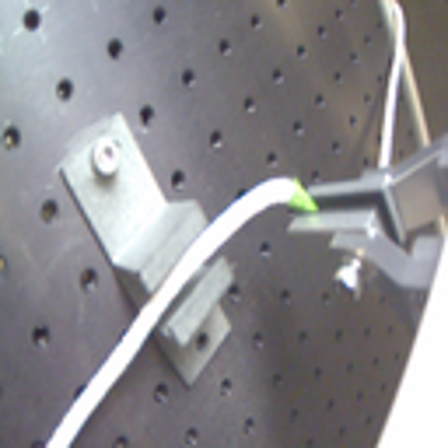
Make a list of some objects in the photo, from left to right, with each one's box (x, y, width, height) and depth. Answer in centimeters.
- silver metal bracket: [60, 116, 174, 269], 13.7 cm
- metal screw: [91, 136, 28, 42], 13.1 cm

